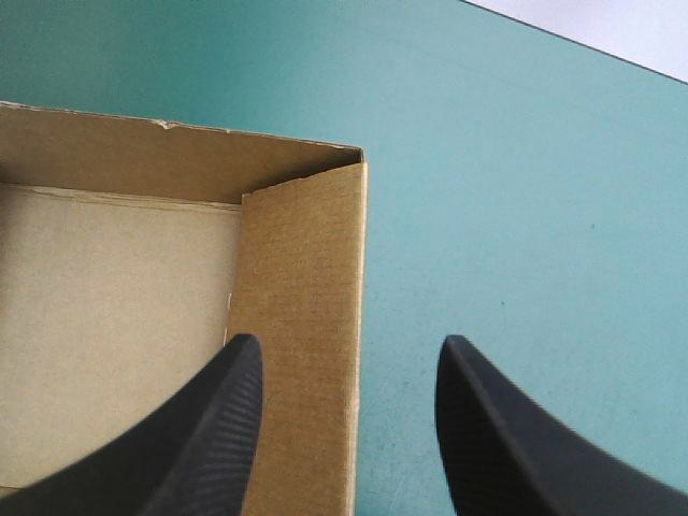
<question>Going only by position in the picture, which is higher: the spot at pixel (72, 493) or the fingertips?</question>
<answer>In the picture, the fingertips appear higher than the spot at pixel (72, 493).</answer>
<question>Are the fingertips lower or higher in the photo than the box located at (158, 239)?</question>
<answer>The fingertips are lower in the photo.</answer>
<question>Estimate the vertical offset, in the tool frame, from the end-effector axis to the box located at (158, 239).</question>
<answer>Move the gripper 2.0 in down.</answer>
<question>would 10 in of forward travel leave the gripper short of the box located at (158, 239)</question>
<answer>no</answer>
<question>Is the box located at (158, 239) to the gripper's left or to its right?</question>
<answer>Left for the box located at (158, 239).</answer>
